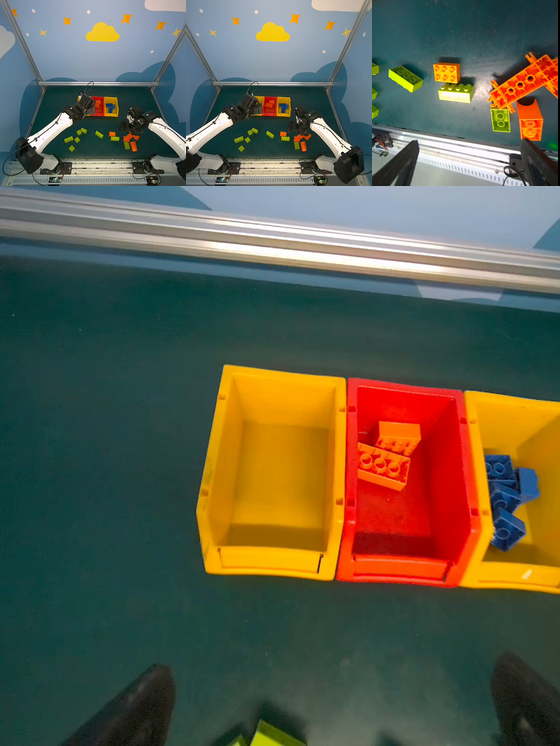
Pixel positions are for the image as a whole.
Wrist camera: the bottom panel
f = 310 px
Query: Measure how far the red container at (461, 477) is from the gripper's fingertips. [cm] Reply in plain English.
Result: 24.5 centimetres.
